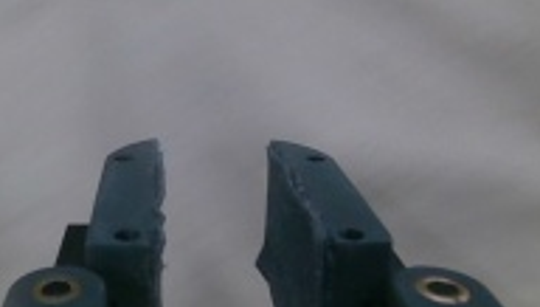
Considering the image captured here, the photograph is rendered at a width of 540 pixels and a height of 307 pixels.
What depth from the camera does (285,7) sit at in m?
0.210

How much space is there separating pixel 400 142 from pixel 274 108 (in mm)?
37

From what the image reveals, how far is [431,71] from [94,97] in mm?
104

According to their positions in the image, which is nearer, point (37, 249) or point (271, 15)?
point (37, 249)

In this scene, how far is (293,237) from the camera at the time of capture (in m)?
0.089

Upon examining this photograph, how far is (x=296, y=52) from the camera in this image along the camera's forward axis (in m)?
0.199

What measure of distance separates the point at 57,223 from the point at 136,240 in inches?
3.89

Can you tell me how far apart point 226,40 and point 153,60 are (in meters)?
0.025

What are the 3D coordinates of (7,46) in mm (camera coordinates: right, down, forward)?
(-91, -37, 200)

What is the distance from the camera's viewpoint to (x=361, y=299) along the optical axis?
0.079m

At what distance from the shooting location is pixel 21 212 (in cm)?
16.5

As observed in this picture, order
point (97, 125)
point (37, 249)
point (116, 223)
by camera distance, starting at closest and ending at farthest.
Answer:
point (116, 223)
point (37, 249)
point (97, 125)

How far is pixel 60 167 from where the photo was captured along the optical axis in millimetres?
173

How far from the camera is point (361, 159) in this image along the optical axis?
7.02 inches

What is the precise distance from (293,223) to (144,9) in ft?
0.468

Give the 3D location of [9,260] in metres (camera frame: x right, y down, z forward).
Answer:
(-0.070, 0.029, 0.157)

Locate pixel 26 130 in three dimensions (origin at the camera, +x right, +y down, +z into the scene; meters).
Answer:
(-0.075, -0.007, 0.180)

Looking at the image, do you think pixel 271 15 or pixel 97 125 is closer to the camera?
pixel 97 125

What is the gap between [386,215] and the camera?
0.169 metres

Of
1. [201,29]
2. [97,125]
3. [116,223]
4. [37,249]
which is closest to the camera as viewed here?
[116,223]

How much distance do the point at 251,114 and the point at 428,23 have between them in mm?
66

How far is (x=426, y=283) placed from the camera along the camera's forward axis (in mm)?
76
